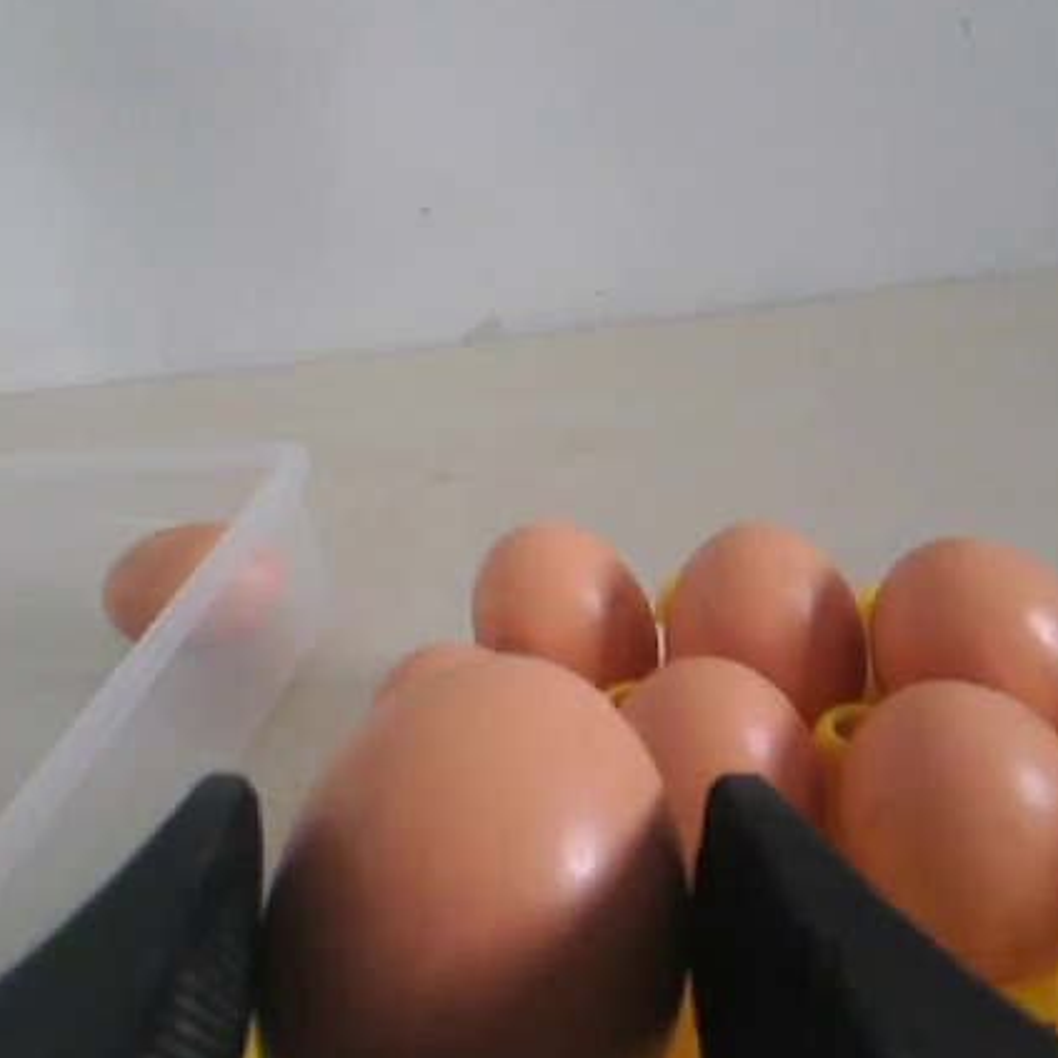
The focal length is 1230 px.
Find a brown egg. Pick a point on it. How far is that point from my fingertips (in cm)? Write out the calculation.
Where the fingertips would meet: pixel (485, 864), depth ≈ 12.0 cm
Brown egg: pixel (476, 931), depth ≈ 9.8 cm
Ahead = object depth - fingertip depth = 9.8 - 12.0 = -2.2 cm
Right of the fingertips ≈ -0.1 cm
Down from the fingertips ≈ -0.1 cm
Distance = √(ahead² + right² + down²) = √((-2.2)² + (-0.1)² + (-0.1)²) = 2.2 cm
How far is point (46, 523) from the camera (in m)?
0.432
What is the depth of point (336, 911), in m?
0.103
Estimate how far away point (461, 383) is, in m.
0.535
